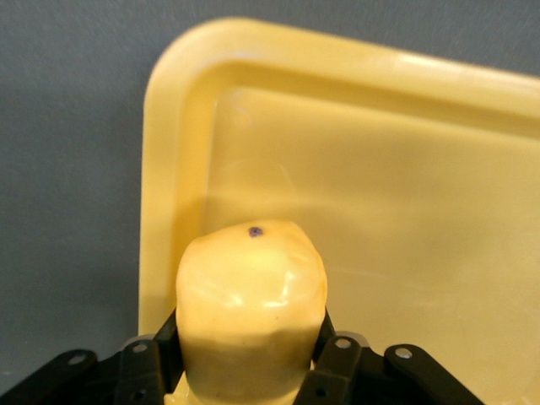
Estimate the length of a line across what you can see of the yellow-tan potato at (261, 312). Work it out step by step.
Actual span ≈ 5.7 cm
Opposite edges: (175, 312), (325, 312)
Apparent span = 325 − 175 = 150 px
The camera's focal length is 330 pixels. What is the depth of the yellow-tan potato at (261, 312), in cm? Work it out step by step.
Depth = focal length × actual span ÷ apparent span = 330 × 5.7 ÷ 150 = 12.5 cm
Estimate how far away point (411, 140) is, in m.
0.162
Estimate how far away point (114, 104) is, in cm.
15.4
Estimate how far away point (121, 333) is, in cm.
20.3
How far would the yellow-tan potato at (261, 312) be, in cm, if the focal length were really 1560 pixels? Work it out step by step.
Depth = focal length × actual span ÷ apparent span = 1560 × 5.7 ÷ 150 = 59.3 cm
